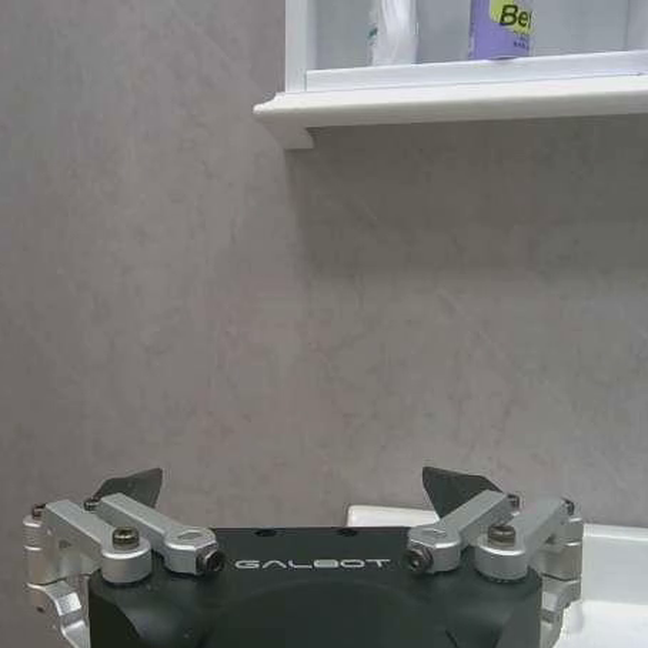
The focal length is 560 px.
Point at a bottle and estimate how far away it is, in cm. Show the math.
Pixel: (501, 24)
Edges: (471, 29), (531, 29)
Apparent size = 531 - 471 = 60 px
Actual size ≈ 4.8 cm
Depth = focal length × actual size / apparent size = 560 × 4.8 / 60 = 44.8 cm
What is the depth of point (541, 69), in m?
0.450
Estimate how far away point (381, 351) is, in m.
0.565
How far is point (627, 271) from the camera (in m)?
0.511
